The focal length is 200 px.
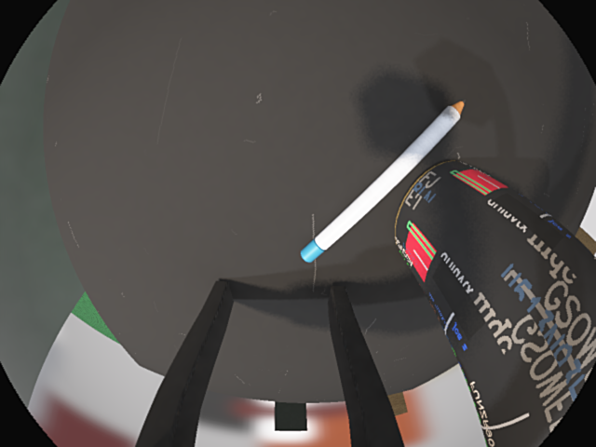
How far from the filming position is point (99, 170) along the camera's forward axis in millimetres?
77

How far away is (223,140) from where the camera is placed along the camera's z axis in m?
0.08

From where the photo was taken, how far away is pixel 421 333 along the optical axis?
18.1 cm

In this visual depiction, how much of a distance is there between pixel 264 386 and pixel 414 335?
25.7cm

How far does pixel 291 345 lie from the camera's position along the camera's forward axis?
16.8 cm

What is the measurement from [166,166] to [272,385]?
1.113 ft

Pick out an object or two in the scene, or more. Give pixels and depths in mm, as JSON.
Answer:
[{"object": "can", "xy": [480, 292], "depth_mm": 40}, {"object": "pen", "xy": [384, 182], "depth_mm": 82}]

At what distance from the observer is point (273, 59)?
2.39 inches

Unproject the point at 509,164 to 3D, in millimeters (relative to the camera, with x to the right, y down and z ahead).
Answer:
(143, -40, 80)

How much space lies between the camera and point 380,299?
13.5cm

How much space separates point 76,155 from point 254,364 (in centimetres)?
26.5

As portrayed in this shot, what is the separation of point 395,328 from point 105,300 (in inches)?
12.26

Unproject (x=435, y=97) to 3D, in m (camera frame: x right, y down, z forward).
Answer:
(0.063, -0.058, 0.066)

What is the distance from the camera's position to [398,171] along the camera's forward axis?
0.08 meters

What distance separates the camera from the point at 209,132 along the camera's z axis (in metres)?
0.07
